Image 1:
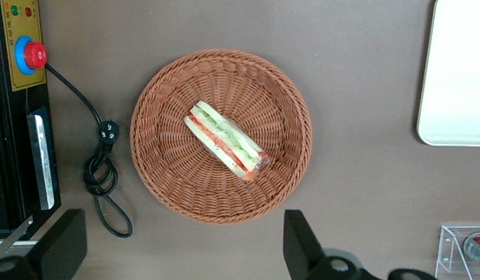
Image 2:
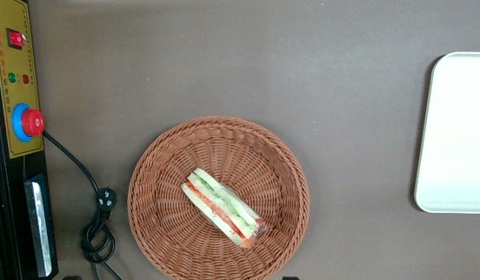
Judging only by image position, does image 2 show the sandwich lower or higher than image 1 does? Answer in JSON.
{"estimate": "lower"}
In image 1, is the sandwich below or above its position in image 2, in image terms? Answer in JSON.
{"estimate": "above"}
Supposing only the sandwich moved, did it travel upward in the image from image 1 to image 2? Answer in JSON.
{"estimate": "no"}
